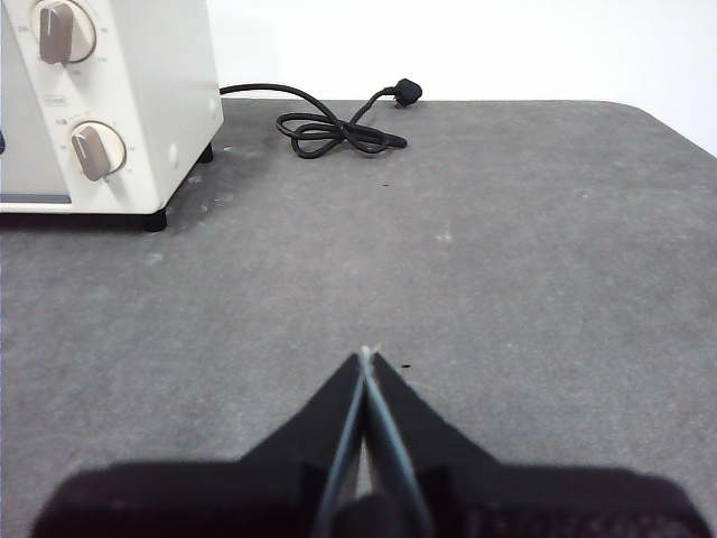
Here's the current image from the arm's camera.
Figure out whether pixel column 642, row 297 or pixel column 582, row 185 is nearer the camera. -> Pixel column 642, row 297.
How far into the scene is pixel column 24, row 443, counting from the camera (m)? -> 0.243 m.
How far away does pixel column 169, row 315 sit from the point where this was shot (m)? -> 0.324 m.
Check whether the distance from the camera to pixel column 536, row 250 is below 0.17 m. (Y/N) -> N.
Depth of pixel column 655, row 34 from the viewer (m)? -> 0.676 m.
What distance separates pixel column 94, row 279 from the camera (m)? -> 0.353 m.
